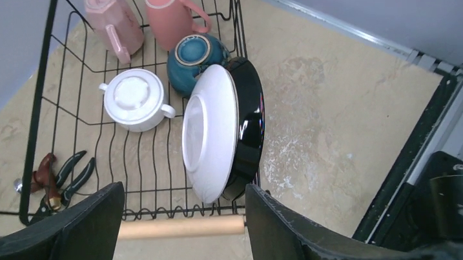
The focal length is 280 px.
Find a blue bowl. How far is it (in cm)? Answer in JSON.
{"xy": [200, 51], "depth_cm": 45.9}
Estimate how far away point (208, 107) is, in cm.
35.4
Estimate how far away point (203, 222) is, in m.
0.269
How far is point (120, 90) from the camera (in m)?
0.478
